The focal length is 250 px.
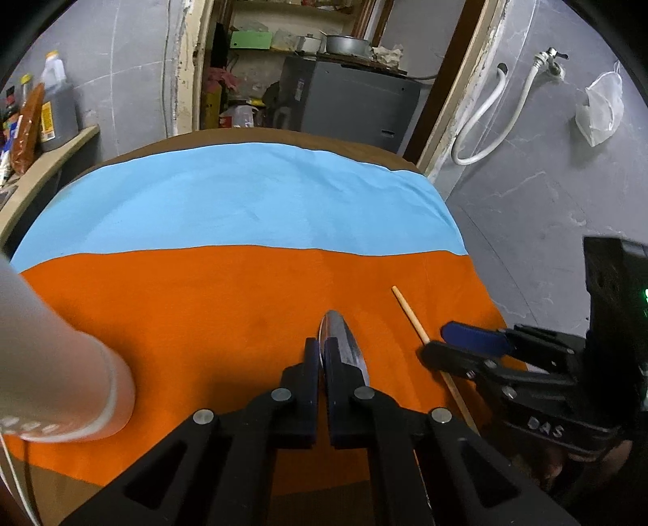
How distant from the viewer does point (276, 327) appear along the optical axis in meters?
0.138

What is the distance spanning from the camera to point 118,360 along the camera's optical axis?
0.094m

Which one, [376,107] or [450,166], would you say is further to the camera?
[376,107]

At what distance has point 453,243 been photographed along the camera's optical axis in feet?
0.798

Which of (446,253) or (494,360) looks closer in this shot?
(494,360)

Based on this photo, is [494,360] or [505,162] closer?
[494,360]

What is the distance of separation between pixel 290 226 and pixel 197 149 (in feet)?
0.503

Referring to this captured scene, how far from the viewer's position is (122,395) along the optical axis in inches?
3.34

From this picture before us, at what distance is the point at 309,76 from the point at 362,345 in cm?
94.0

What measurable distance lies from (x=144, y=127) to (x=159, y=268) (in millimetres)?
512

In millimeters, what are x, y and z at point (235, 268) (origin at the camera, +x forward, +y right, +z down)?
(153, -54, -8)

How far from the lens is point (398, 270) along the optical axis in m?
0.193

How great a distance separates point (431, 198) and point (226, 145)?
25.4cm

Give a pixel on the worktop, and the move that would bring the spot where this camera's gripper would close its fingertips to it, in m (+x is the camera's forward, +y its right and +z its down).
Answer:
(283,135), offset (0.140, -0.046, -0.218)

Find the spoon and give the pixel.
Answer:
(344, 344)

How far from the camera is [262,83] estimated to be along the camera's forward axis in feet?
4.047

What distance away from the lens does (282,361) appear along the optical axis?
5.03 inches

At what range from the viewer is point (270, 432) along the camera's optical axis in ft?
0.204

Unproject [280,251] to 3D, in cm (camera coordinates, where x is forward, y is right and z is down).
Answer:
(17.0, -2.7, -2.1)

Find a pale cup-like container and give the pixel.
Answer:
(60,364)
